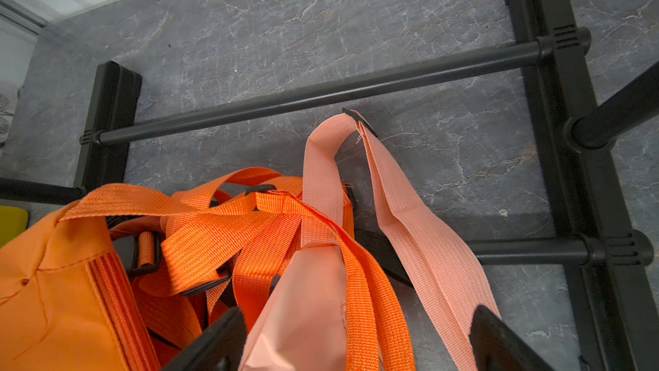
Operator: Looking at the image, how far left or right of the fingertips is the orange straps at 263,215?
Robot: left 7.0 cm
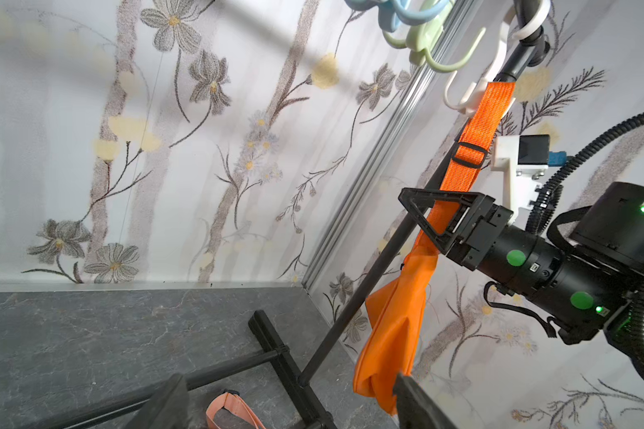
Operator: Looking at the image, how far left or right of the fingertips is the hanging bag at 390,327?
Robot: right 11.7 cm
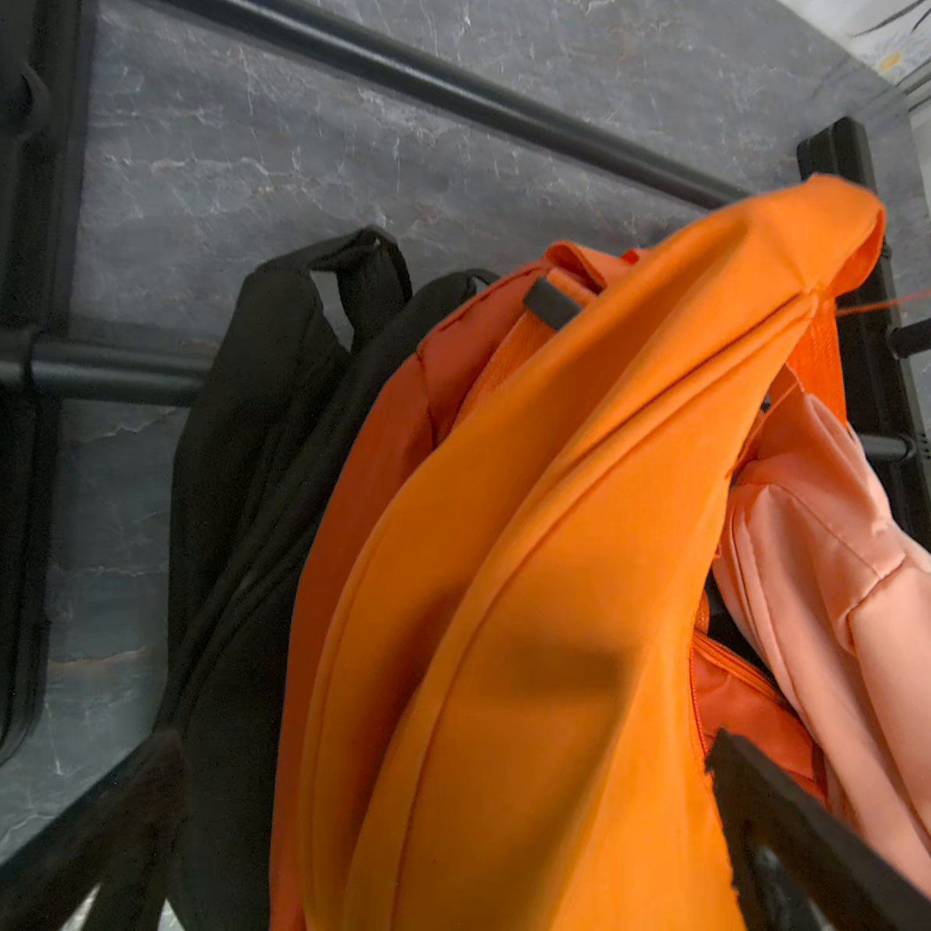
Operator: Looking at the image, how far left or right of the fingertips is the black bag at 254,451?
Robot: left 6.3 cm
